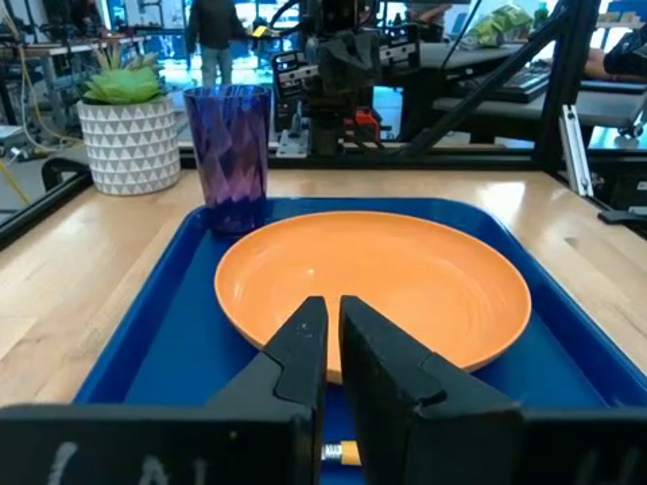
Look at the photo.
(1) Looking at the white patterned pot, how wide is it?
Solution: roughly 0.126 m
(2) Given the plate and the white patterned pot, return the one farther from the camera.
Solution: the white patterned pot
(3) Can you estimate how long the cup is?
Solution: roughly 0.163 m
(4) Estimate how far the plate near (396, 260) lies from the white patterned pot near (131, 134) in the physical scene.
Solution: roughly 0.400 m
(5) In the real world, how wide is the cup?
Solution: roughly 0.077 m
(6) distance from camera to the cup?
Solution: roughly 0.431 m
